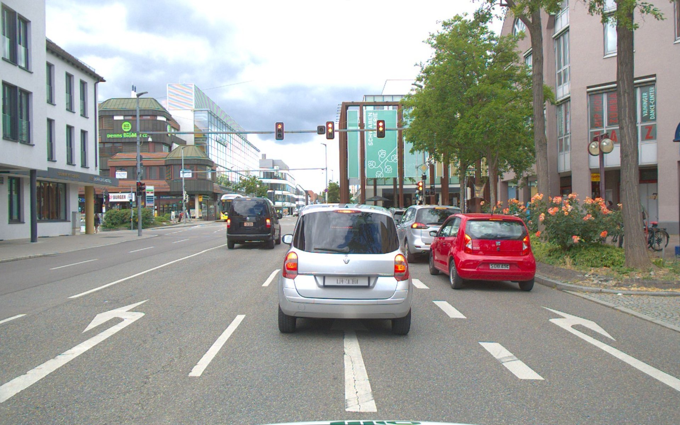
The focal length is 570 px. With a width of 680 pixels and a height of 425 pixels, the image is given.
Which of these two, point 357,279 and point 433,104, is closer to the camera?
point 357,279

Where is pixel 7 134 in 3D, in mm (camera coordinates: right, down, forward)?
(-14603, -3059, 24735)

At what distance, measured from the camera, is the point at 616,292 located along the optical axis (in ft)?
34.8

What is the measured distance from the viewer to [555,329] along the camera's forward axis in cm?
753

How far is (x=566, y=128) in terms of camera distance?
105 ft

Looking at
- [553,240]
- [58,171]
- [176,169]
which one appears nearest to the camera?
[553,240]

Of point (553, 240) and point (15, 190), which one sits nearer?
point (553, 240)

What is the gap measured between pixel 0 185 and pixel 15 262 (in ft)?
39.2

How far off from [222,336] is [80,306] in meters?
3.39

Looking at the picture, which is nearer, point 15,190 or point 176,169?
point 15,190

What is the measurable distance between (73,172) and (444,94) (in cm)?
2504

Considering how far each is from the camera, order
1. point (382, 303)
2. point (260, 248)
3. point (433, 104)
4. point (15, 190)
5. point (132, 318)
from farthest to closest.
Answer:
1. point (15, 190)
2. point (433, 104)
3. point (260, 248)
4. point (132, 318)
5. point (382, 303)

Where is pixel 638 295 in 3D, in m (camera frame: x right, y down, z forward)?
(5.33, 1.50, 10.39)

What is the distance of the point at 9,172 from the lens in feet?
91.1

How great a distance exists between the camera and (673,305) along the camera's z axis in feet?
30.7

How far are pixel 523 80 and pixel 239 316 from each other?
20.3 metres

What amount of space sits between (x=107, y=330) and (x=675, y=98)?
27.3m

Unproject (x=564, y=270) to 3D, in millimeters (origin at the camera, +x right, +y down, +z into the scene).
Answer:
(4827, 1287, 12612)

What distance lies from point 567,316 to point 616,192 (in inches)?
1023

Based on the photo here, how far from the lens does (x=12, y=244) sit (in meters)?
26.6

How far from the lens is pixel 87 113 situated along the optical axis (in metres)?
38.8

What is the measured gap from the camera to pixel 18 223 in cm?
3043

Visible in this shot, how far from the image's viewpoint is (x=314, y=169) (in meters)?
65.3
